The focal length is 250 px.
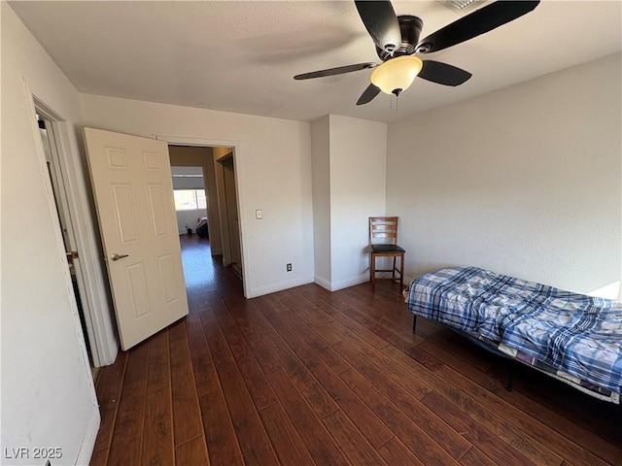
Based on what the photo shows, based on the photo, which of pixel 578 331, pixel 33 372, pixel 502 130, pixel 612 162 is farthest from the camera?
pixel 502 130

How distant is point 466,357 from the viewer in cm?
213

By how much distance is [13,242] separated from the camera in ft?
3.37

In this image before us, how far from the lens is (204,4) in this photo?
126cm

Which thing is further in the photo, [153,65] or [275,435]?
[153,65]

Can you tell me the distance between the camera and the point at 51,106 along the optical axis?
1620 millimetres

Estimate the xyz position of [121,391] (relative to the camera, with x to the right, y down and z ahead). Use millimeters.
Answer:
(-1389, 1168, 1861)

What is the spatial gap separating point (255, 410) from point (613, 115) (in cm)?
336

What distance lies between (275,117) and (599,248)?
3.43 meters

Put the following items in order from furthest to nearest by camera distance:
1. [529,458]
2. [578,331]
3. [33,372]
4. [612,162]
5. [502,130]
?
[502,130], [612,162], [578,331], [529,458], [33,372]

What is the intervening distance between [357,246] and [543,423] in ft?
8.18

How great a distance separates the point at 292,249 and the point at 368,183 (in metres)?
1.47

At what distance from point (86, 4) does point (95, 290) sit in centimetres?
193

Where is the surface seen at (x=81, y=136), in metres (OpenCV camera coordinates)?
(-1.95, -0.82, 2.15)

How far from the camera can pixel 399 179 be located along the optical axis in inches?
143

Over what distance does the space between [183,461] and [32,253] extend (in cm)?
129

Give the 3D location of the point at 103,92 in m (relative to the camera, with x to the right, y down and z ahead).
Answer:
(-1.88, -1.27, 2.29)

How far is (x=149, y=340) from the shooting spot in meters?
2.51

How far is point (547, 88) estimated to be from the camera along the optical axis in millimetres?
2188

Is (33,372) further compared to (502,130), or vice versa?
(502,130)

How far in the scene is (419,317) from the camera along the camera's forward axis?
2783 mm

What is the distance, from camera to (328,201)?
338cm
